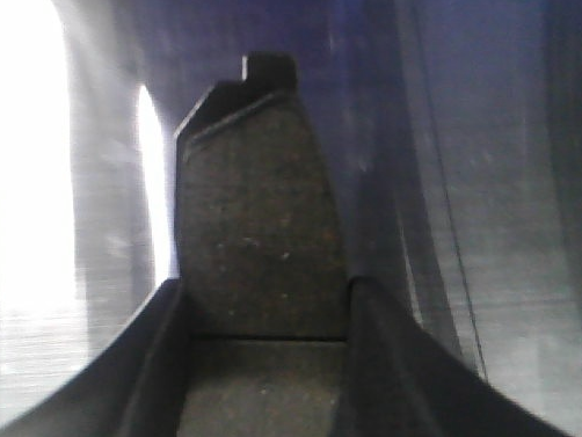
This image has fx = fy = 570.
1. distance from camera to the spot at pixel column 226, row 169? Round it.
Approximately 11 centimeters.
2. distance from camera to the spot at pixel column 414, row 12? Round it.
Approximately 33 centimeters.
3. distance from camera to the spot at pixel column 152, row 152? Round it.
Approximately 32 centimeters.
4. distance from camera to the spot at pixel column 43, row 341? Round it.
Approximately 30 centimeters.
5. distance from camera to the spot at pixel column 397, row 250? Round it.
Approximately 31 centimeters.
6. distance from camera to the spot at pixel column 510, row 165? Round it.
Approximately 32 centimeters.
